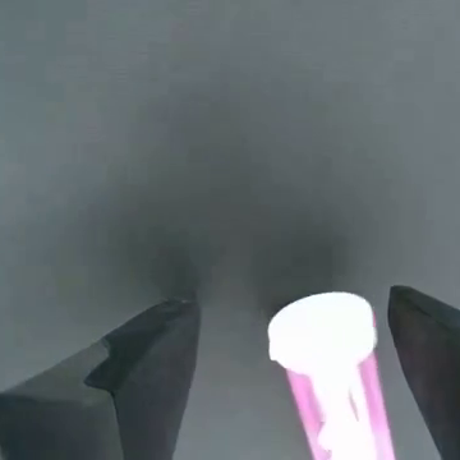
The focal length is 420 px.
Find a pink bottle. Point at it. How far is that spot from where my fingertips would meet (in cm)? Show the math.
Where the fingertips would meet: at (292, 306), depth ≈ 11.0 cm
Pink bottle: at (322, 337), depth ≈ 10.2 cm
Ahead = object depth − fingertip depth = 10.2 − 11.0 = -0.8 cm
Right of the fingertips ≈ 0.7 cm
Down from the fingertips ≈ 0.7 cm
Total distance = √(ahead² + right² + down²) = √((-0.8)² + 0.7² + 0.7²) = 1.3 cm
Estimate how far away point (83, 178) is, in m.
0.104
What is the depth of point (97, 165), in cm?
10.4
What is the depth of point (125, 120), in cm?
10.2
